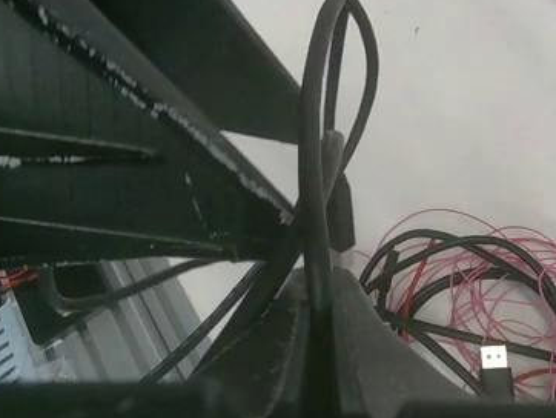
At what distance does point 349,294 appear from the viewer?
0.13 m

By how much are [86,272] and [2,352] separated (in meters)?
0.09

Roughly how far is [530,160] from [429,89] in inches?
3.86

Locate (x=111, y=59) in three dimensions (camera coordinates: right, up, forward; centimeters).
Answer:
(-3.0, 2.7, 11.1)

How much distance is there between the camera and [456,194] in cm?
42.9

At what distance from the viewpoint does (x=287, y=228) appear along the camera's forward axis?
13.0cm

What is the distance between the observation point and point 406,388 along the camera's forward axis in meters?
0.08

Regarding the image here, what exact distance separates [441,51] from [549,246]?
0.18 m

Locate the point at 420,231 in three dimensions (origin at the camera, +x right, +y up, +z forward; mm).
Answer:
(100, -16, 412)

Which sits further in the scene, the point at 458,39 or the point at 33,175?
the point at 458,39

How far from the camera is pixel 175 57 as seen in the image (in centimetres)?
18.1

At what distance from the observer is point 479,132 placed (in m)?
0.44

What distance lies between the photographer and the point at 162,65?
0.599 feet

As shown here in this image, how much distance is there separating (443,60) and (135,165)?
15.84 inches

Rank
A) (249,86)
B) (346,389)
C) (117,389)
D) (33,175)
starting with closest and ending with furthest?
(117,389) → (346,389) → (33,175) → (249,86)

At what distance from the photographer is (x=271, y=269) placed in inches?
5.07

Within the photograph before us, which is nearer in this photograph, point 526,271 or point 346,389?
point 346,389
